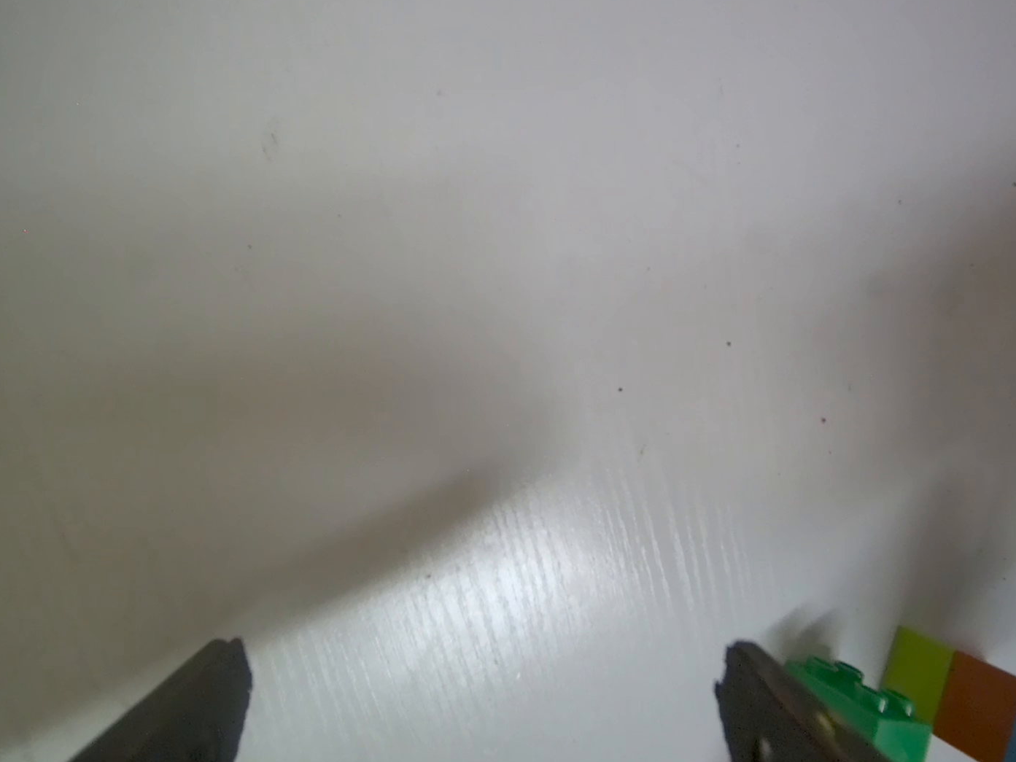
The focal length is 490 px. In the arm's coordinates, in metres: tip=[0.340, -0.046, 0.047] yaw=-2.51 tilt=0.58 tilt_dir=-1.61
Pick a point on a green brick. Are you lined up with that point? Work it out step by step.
Green brick: pixel (847, 699)
Spot straight below the gripper: (433, 592)
Offset right in the image ≈ 0.136 m
Offset up in the image ≈ -0.048 m
Image right, in the arm's axes = (cos(yaw), sin(yaw)) = (cos(-2.51), sin(-2.51)) = (-0.807, -0.590)
Image up, in the arm's axes = (-sin(yaw), cos(yaw)) = (0.590, -0.807)
Move = offset right * image right + offset up * image up = 0.136 * (-0.807, -0.590) + (-0.048) * (0.590, -0.807) = (-0.138, -0.042) m
Goal = tip + move = (0.340, -0.046) + (-0.138, -0.042) = (0.202, -0.088) m
Distance to move = sqrt((-0.138)^2 + (-0.042)^2) = 0.144 m
Lined up (within 0.02 m)? 0.144 >= 0.02, so no
